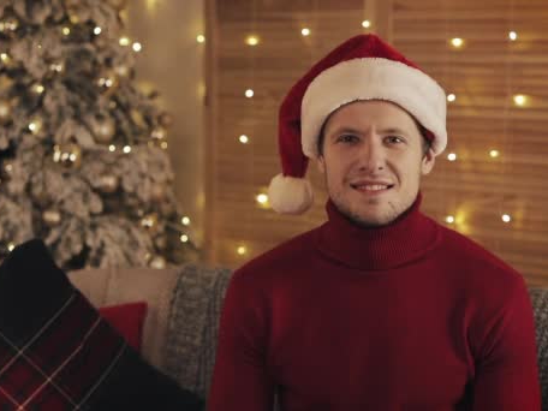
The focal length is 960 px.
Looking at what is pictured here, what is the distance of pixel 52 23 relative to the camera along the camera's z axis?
3.64 meters

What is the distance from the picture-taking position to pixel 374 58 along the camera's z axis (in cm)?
174

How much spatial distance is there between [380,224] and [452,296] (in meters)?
0.17

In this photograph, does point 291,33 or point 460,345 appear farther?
point 291,33

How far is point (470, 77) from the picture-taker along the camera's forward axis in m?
3.70

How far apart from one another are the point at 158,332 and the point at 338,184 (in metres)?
0.69

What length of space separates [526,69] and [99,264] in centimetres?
175

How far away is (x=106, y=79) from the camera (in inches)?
144

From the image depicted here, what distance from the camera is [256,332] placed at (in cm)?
171

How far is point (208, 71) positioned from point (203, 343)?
2434 millimetres

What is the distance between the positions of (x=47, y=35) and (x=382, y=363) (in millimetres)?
2299

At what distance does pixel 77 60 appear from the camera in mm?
3614

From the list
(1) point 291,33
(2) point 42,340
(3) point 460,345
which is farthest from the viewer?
(1) point 291,33

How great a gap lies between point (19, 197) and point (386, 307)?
215 centimetres

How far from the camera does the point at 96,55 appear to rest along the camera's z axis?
3.62m

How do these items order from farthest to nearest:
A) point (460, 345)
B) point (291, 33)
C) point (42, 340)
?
1. point (291, 33)
2. point (42, 340)
3. point (460, 345)

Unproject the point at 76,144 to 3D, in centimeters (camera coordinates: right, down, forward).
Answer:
(-73, -22, 353)

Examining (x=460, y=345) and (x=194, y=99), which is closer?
(x=460, y=345)

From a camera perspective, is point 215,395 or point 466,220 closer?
point 215,395

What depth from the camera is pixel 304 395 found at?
1678 millimetres

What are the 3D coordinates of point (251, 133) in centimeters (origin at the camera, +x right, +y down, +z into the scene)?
(-10, -31, 422)

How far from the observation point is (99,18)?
3628 mm

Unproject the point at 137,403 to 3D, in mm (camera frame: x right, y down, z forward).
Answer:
(-279, 404, 1958)
